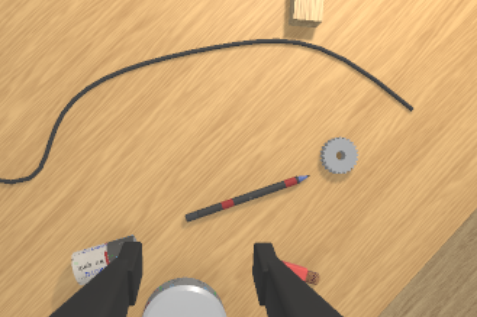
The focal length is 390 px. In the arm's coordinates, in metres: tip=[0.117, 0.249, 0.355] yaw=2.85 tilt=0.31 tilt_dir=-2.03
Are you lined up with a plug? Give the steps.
Plug: at (303, 272)
Spot straight below the gripper: (184, 201)
Offset right in the image ~ 0.124 m
Offset up in the image ~ -0.072 m
Image right, in the arm's axes = (cos(yaw), sin(yaw)) = (cos(2.85), sin(2.85)) = (-0.958, 0.287)
Image up, in the arm's axes = (-sin(yaw), cos(yaw)) = (-0.287, -0.958)
Move = offset right * image right + offset up * image up = 0.124 * (-0.958, 0.287) + (-0.072) * (-0.287, -0.958) = (-0.098, 0.105) m
Goal = tip + move = (0.117, 0.249) + (-0.098, 0.105) = (0.019, 0.354) m
Distance to move = sqrt((-0.098)**2 + 0.105**2) = 0.144 m
Lined up (within 0.02 m)? 0.144 >= 0.02, so no
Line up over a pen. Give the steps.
Pen: at (244, 197)
Spot straight below the gripper: (184, 201)
Offset right in the image ~ 0.061 m
Offset up in the image ~ 0.005 m
Image right, in the arm's axes = (cos(yaw), sin(yaw)) = (cos(2.85), sin(2.85)) = (-0.958, 0.287)
Image up, in the arm's axes = (-sin(yaw), cos(yaw)) = (-0.287, -0.958)
Move = offset right * image right + offset up * image up = 0.061 * (-0.958, 0.287) + 0.005 * (-0.287, -0.958) = (-0.060, 0.013) m
Goal = tip + move = (0.117, 0.249) + (-0.060, 0.013) = (0.057, 0.262) m
Distance to move = sqrt((-0.060)**2 + 0.013**2) = 0.061 m
Lined up to begin with (within 0.02 m)? 0.061 >= 0.02, so no
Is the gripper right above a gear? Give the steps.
Gear: at (345, 152)
Spot straight below the gripper: (184, 201)
Offset right in the image ~ 0.169 m
Offset up in the image ~ 0.054 m
Image right, in the arm's axes = (cos(yaw), sin(yaw)) = (cos(2.85), sin(2.85)) = (-0.958, 0.287)
Image up, in the arm's axes = (-sin(yaw), cos(yaw)) = (-0.287, -0.958)
Move = offset right * image right + offset up * image up = 0.169 * (-0.958, 0.287) + 0.054 * (-0.287, -0.958) = (-0.177, -0.003) m
Goal = tip + move = (0.117, 0.249) + (-0.177, -0.003) = (-0.060, 0.246) m
Distance to move = sqrt((-0.177)**2 + (-0.003)**2) = 0.177 m
Lined up (within 0.02 m)? 0.177 >= 0.02, so no
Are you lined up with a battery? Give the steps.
Battery: at (96, 258)
Spot straight below the gripper: (184, 201)
Offset right in the image ~ -0.084 m
Offset up in the image ~ -0.053 m
Image right, in the arm's axes = (cos(yaw), sin(yaw)) = (cos(2.85), sin(2.85)) = (-0.958, 0.287)
Image up, in the arm's axes = (-sin(yaw), cos(yaw)) = (-0.287, -0.958)
Move = offset right * image right + offset up * image up = -0.084 * (-0.958, 0.287) + (-0.053) * (-0.287, -0.958) = (0.096, 0.027) m
Goal = tip + move = (0.117, 0.249) + (0.096, 0.027) = (0.213, 0.276) m
Distance to move = sqrt(0.096**2 + 0.027**2) = 0.100 m
Lined up (within 0.02 m)? 0.100 >= 0.02, so no
